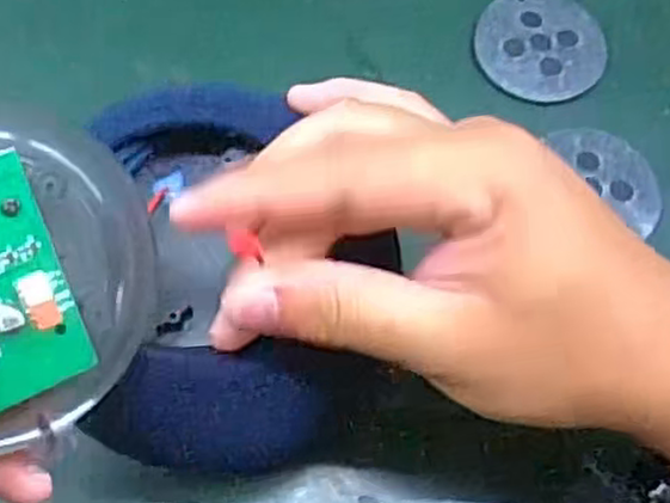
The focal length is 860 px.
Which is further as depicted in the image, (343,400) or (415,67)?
(415,67)

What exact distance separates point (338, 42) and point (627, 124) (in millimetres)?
141

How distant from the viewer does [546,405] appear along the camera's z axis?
245 mm

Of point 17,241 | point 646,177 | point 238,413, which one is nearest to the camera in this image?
point 17,241

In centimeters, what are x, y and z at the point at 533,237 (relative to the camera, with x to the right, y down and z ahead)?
(5.1, -0.4, 22.2)

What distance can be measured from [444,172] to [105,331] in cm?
10.1

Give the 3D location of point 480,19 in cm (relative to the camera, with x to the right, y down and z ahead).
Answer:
(7.0, -11.2, 41.7)

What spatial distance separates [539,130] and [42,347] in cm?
25.9

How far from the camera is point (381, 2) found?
425 mm

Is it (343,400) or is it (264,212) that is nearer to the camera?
(264,212)

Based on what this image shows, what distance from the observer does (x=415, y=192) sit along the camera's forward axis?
0.721ft

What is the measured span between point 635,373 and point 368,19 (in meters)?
0.243

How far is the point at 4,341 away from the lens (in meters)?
0.212

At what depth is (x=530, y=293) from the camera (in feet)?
0.728

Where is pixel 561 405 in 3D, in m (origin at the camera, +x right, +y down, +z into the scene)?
(0.064, 0.043, 0.247)

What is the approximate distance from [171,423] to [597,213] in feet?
0.606

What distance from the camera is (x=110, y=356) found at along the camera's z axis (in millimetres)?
236

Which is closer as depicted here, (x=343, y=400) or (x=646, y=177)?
(x=343, y=400)

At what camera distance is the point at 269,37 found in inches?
16.56

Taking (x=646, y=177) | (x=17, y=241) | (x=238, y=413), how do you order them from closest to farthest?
(x=17, y=241) → (x=238, y=413) → (x=646, y=177)

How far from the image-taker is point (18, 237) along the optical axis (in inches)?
8.28

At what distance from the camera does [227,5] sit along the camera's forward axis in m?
0.429

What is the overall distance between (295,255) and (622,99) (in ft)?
0.745
